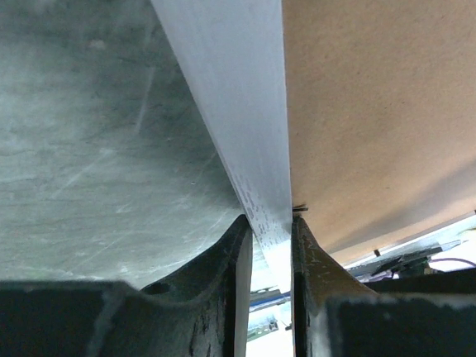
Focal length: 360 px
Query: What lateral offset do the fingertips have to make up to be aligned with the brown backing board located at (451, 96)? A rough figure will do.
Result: right by 5 cm
